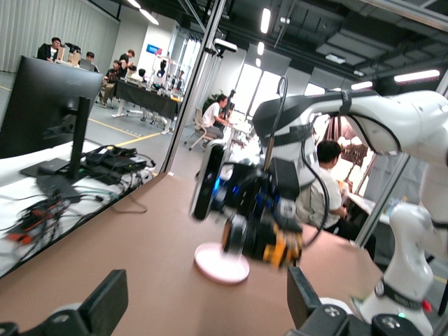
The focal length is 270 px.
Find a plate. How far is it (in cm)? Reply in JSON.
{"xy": [225, 267], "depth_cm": 85.2}
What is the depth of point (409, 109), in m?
0.476
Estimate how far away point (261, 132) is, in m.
0.469
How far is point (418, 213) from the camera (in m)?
0.790
